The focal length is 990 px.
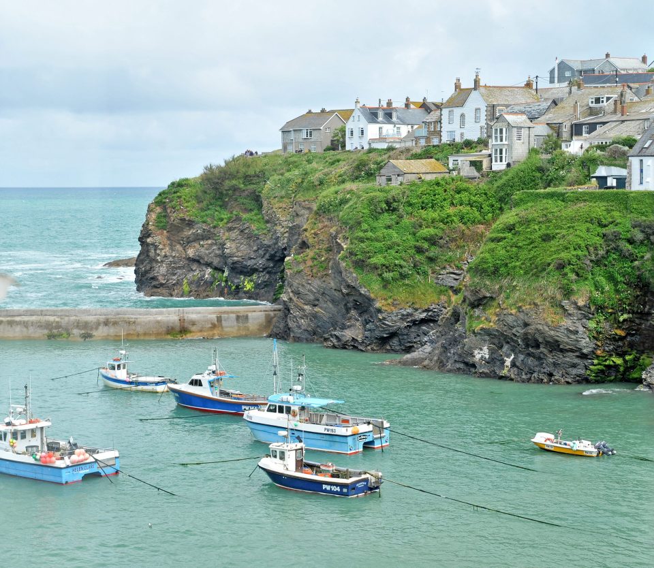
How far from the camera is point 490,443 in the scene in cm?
5669

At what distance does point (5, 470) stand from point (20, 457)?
149cm

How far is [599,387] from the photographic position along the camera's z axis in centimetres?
6919

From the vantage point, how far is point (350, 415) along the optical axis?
2400 inches

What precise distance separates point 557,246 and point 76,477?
40.8 m

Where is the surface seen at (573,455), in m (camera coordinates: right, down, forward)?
(13.51, 9.43, 54.44)

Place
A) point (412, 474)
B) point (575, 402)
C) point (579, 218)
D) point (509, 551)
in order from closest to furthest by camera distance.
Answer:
point (509, 551) < point (412, 474) < point (575, 402) < point (579, 218)

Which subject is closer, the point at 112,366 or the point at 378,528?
the point at 378,528

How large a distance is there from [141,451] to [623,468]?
2629cm

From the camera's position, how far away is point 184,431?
61.3 metres

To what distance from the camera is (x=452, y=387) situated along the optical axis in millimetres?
70125

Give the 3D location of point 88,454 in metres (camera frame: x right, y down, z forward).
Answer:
(-12.47, 8.93, 51.97)

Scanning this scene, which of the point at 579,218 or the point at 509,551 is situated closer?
the point at 509,551

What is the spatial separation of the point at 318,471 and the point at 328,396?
16.7 m

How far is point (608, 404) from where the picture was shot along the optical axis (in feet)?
211

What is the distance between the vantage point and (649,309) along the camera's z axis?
71.4 m

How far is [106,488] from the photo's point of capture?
50062 mm

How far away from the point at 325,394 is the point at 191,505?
70.5 feet

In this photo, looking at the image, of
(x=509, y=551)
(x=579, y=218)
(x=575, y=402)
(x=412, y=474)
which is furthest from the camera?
(x=579, y=218)

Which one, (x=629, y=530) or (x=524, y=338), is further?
(x=524, y=338)

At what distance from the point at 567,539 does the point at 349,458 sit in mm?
15464

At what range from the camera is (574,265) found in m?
72.7

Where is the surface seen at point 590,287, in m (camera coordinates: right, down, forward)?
(18.92, 0.27, 71.31)
